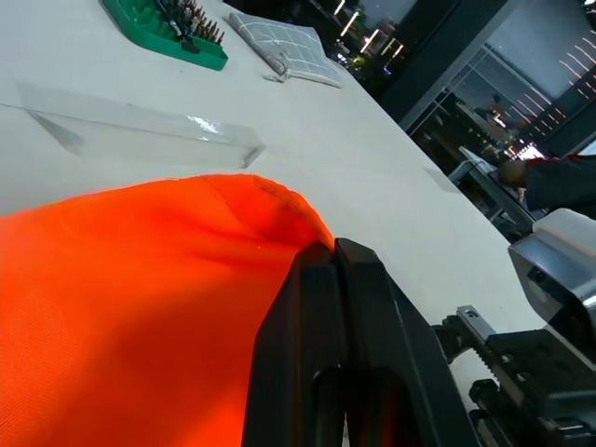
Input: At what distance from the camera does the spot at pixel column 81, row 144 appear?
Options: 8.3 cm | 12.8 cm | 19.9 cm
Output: 19.9 cm
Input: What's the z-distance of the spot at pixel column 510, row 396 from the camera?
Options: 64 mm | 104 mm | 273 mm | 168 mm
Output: 168 mm
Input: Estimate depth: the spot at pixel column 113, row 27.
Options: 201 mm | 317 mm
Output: 317 mm
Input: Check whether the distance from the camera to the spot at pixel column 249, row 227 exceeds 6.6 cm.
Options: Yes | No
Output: Yes
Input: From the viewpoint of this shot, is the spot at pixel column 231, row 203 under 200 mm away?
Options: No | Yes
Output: Yes
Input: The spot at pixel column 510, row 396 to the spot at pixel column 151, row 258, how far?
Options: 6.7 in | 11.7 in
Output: 6.7 in
